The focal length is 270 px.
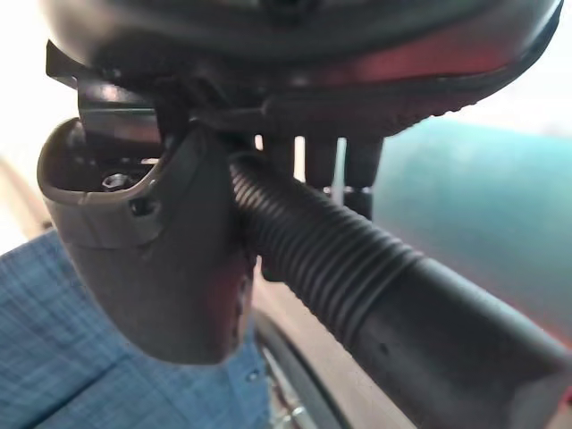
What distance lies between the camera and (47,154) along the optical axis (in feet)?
0.231

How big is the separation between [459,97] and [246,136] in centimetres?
6.2

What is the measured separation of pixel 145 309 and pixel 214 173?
0.044 metres

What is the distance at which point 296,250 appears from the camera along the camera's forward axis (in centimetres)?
7.5

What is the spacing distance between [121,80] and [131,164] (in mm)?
18

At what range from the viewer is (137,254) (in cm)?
6.9

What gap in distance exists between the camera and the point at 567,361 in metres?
0.061

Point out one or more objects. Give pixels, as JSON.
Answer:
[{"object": "ribbed black rubber handle", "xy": [357, 277]}]

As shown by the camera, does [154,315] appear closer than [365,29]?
No

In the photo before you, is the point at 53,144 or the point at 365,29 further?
the point at 53,144

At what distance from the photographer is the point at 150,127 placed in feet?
0.202

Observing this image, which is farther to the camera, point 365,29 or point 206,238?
point 206,238

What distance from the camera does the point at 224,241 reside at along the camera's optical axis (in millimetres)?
82

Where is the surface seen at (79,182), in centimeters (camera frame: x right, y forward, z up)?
(-5.3, 7.0, 1.1)

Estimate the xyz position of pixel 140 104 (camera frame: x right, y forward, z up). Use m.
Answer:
(-0.032, 0.060, 0.027)

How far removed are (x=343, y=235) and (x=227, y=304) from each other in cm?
4.3

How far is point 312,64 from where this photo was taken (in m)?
0.055

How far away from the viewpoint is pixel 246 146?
0.097 metres
